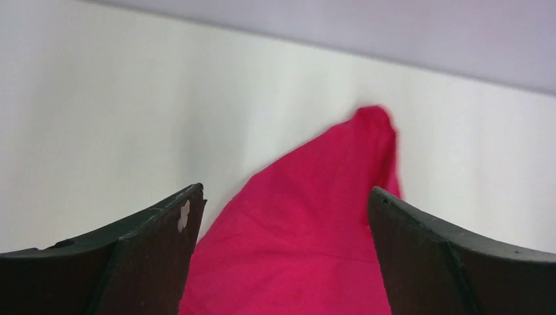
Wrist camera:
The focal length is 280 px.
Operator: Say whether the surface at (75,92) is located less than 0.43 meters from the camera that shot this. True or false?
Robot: True
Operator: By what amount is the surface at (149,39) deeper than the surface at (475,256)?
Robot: Around 0.230 meters
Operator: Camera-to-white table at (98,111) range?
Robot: Around 0.278 meters
